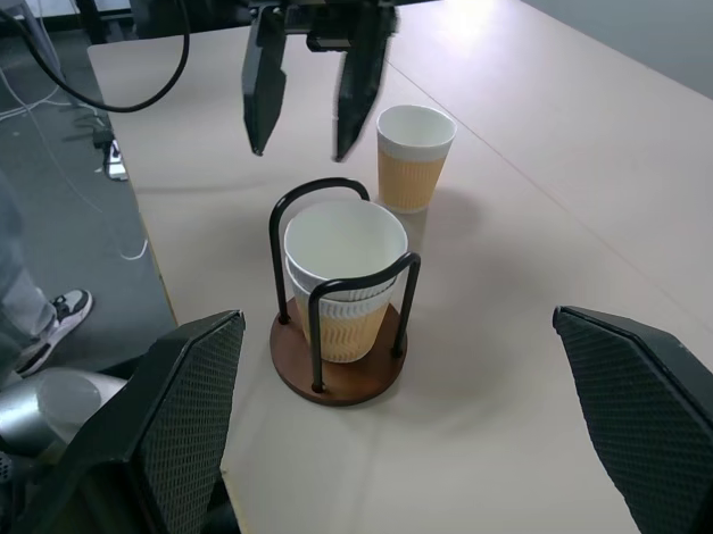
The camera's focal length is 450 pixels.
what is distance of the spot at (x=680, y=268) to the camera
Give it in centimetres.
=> 40.8 cm or so.
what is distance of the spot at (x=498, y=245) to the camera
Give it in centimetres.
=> 41.4 cm or so.
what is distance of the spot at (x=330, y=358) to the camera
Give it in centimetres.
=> 31.4 cm or so.
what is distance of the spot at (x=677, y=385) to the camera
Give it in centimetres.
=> 6.7 cm or so.
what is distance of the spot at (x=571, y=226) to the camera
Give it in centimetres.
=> 43.7 cm or so.
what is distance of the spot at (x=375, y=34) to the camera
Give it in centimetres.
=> 21.8 cm or so.
